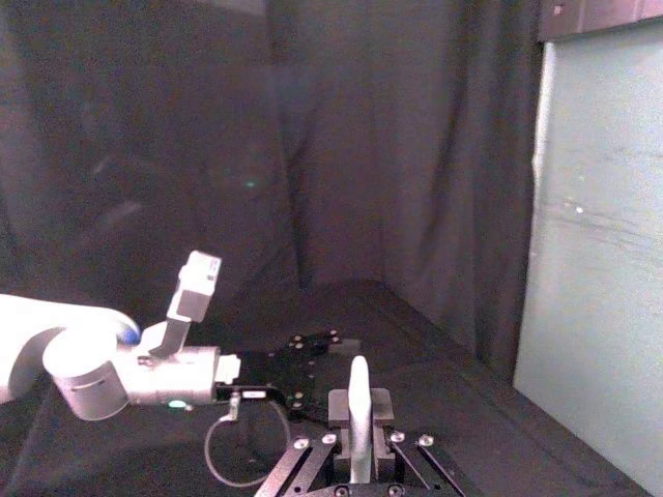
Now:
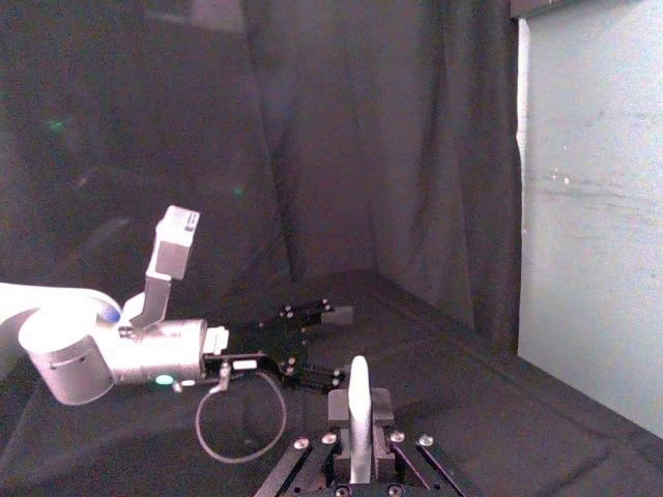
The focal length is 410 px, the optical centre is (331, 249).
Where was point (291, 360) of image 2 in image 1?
[298, 395]
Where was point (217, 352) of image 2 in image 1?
[228, 381]
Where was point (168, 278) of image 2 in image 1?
[188, 319]
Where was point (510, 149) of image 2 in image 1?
[525, 172]
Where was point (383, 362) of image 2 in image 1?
[386, 383]
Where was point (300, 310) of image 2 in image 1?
[309, 340]
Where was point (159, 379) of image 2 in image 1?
[172, 403]
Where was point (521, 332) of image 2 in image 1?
[520, 350]
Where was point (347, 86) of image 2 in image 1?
[368, 98]
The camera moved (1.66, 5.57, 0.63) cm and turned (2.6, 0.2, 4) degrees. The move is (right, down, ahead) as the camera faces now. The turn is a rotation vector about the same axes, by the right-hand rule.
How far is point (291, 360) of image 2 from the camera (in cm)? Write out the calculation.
Match in image 1: (298, 395)
Lens distortion: small
With the camera's turn undone = (298, 395) rotated by (-2.6, -0.2, -4) degrees = (307, 418)
Shift in y = 418 - 360 = 58 px
Pixels from centre = 418 - 249 = 169 px
Depth = (focal length * move down - pixels from centre * move ahead) / shift = (410 * 5.57 - 169 * 0.63) / 58 = (2283.7 - 106.47) / 58 = 2177.23 / 58 = 37.5 cm
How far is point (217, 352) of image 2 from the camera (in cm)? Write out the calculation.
Match in image 1: (228, 381)
Lens distortion: small
With the camera's turn undone = (228, 381) rotated by (-2.6, -0.2, -4) degrees = (235, 409)
Shift in y = 409 - 352 = 57 px
Pixels from centre = 409 - 249 = 160 px
Depth = (focal length * move down - pixels from centre * move ahead) / shift = (410 * 5.57 - 160 * 0.63) / 57 = (2283.7 - 100.8) / 57 = 2182.9 / 57 = 38.3 cm
